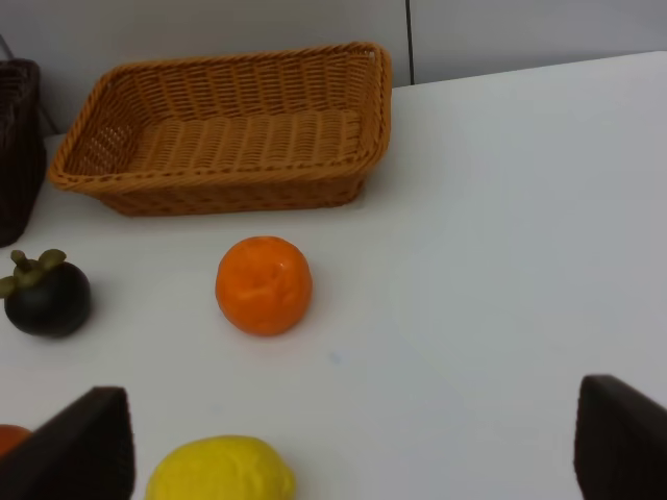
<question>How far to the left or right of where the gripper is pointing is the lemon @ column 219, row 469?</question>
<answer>Around 6.0 cm to the left.</answer>
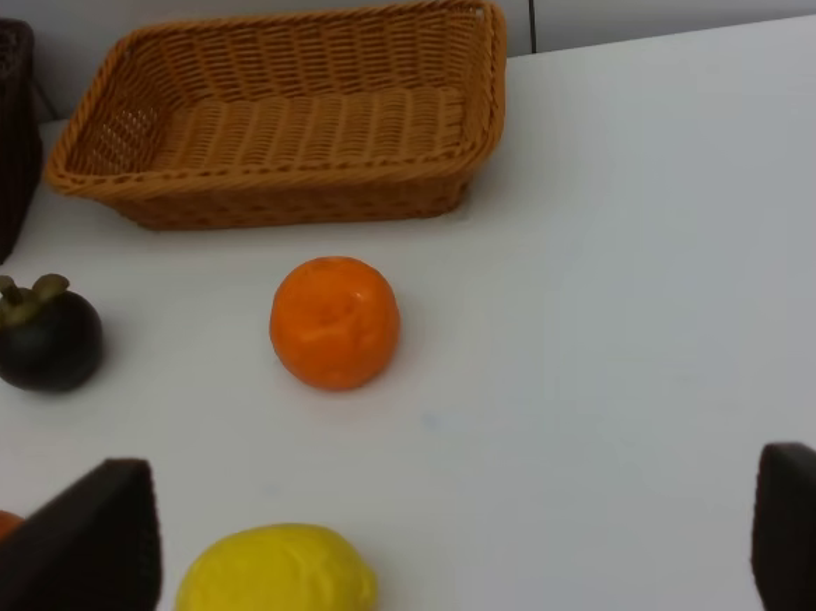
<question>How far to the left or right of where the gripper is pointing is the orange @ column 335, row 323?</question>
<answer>Around 4.4 cm to the left.</answer>
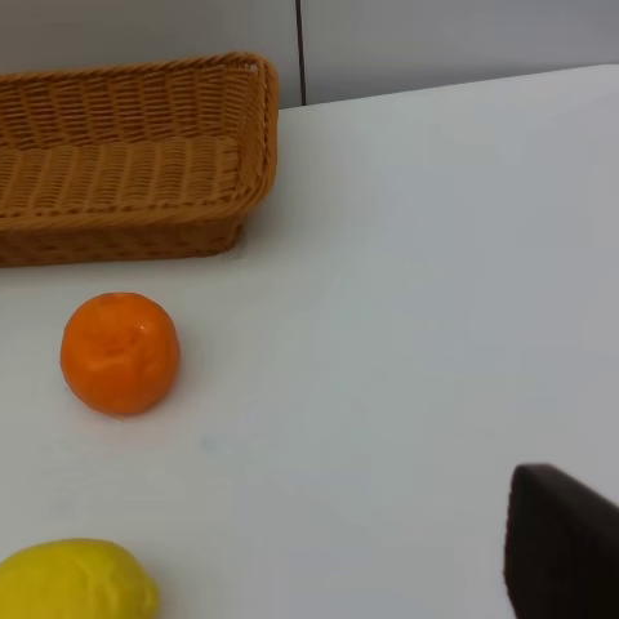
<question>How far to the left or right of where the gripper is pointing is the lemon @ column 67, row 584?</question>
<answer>Around 5.9 cm to the left.</answer>
